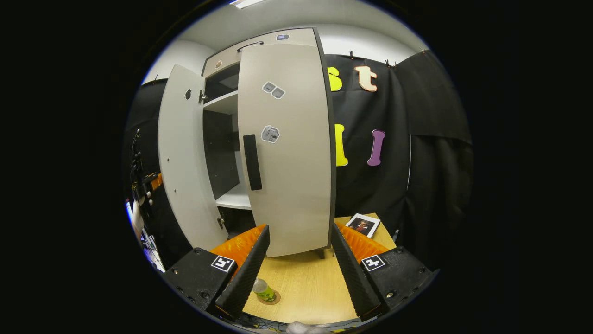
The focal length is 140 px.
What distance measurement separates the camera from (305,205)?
1.247 ft

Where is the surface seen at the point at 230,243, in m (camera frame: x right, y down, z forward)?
(-0.060, 0.066, 0.100)

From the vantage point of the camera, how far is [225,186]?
684mm

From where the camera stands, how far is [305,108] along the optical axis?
304mm

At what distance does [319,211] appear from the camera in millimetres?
395

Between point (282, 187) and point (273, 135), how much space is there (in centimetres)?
14.7

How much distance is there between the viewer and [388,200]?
984mm

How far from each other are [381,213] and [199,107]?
59.43 inches

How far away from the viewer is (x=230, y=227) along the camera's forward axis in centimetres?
68.9

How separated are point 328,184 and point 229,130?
66.5cm

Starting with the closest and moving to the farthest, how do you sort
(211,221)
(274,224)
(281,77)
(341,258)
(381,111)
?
(341,258), (281,77), (274,224), (211,221), (381,111)

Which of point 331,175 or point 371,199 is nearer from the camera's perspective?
point 331,175

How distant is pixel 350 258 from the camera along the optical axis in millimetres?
83

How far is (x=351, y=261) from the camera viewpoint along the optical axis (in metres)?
0.078

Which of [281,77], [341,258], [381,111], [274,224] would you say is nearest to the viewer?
[341,258]

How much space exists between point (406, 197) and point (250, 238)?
52.07 inches

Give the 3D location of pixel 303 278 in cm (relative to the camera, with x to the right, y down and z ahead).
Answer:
(2.9, 47.9, 43.6)

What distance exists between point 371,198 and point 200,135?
4.011 ft

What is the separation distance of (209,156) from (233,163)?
208mm

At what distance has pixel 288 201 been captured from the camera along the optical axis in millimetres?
368

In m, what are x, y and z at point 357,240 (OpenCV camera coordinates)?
(0.056, 0.064, 0.106)

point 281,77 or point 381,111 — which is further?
point 381,111
